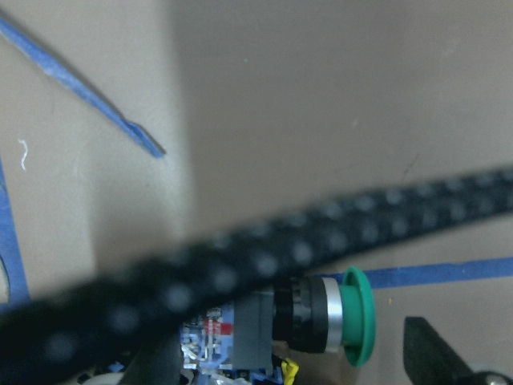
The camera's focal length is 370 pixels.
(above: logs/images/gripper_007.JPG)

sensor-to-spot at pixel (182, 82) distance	147 mm
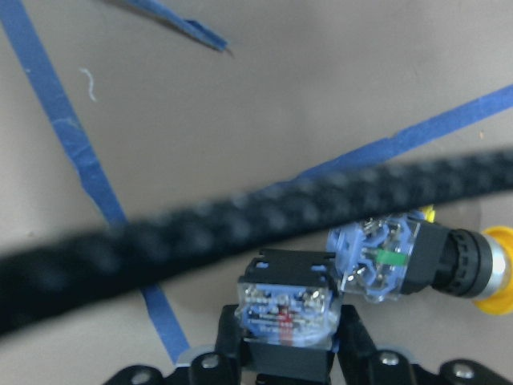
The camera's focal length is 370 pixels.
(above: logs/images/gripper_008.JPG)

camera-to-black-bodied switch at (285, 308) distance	130 mm
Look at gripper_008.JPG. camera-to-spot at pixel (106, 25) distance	139 mm
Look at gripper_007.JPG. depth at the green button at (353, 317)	140 mm
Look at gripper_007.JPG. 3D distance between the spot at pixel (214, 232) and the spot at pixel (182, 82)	63 mm
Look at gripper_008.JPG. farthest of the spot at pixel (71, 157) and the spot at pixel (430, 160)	the spot at pixel (430, 160)
